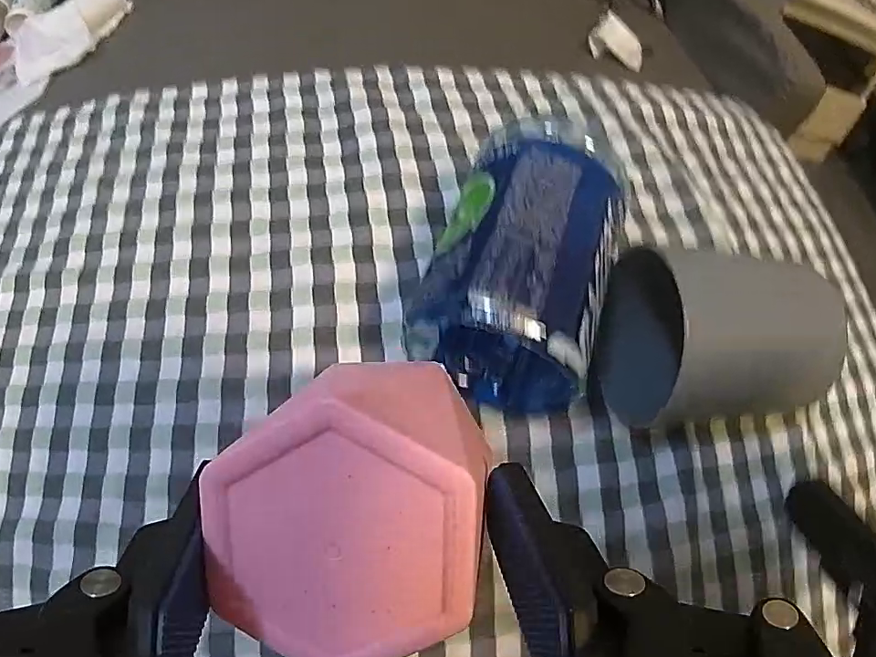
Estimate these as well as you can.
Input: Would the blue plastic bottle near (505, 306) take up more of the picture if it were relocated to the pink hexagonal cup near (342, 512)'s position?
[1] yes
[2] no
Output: 1
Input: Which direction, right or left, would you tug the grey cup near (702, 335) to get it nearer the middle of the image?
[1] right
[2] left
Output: 2
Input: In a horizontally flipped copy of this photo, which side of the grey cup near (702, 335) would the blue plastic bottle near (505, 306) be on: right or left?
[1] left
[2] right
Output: 2
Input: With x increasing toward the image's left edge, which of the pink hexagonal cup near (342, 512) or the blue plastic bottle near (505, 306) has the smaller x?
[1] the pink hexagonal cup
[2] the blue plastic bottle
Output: 2
